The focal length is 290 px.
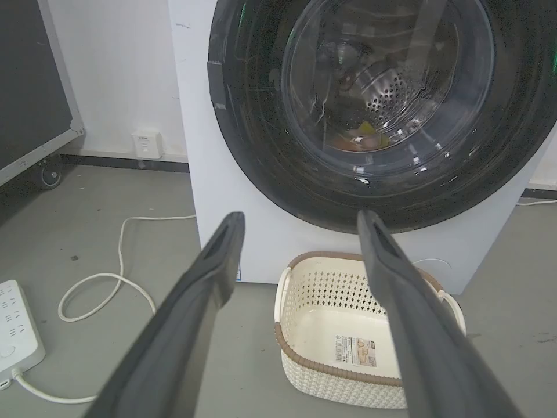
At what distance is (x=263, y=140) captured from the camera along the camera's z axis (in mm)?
437

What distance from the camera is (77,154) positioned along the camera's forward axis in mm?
1173

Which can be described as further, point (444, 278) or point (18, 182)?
point (18, 182)

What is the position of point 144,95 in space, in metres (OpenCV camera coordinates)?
(-0.467, -0.395, 1.010)

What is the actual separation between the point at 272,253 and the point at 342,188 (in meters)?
0.22

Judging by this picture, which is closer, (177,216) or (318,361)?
(318,361)

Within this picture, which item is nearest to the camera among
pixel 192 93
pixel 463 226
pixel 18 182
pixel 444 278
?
pixel 192 93

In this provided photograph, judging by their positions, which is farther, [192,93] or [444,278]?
[444,278]

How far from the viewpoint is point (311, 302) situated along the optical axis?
0.63 metres

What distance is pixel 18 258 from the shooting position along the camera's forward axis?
2.557 ft

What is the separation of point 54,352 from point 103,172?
757 millimetres

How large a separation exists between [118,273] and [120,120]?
624 mm

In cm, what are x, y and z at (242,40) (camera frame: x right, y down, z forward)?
(-4.6, -21.7, 36.2)

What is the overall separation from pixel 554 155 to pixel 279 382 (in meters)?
1.24

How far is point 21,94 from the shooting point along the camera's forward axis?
32.99 inches

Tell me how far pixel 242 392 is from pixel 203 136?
0.45 meters

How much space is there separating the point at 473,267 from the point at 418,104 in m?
0.39

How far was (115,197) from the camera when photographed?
1012 millimetres

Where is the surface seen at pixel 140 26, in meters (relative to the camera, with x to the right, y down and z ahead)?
(-0.428, -0.564, 0.883)

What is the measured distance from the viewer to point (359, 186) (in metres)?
0.48

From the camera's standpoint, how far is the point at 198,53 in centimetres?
39.8

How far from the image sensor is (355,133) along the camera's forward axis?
480 millimetres

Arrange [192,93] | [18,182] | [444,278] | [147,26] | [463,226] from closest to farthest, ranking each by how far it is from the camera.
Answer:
[192,93], [463,226], [444,278], [147,26], [18,182]
